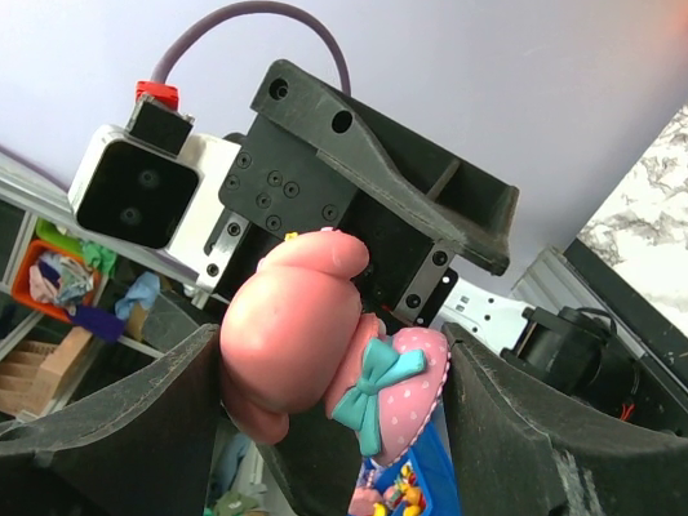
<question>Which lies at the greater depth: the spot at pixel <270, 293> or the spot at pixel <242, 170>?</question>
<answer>Of the spot at pixel <270, 293> and the spot at pixel <242, 170>, the one with the larger depth is the spot at pixel <242, 170>.</answer>
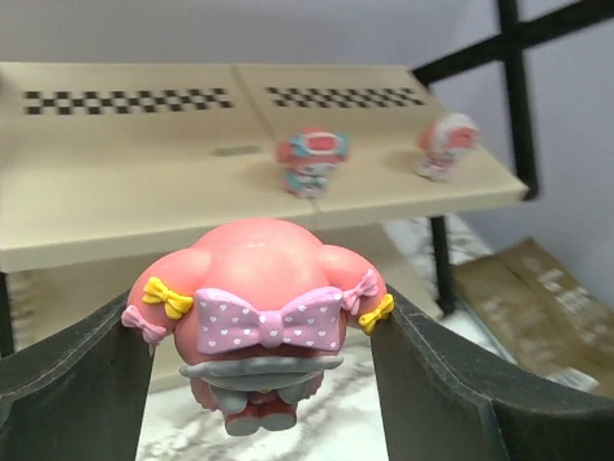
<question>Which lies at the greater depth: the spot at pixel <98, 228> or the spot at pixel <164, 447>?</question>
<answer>Of the spot at pixel <98, 228> and the spot at pixel <164, 447>, the one with the larger depth is the spot at pixel <164, 447>.</answer>
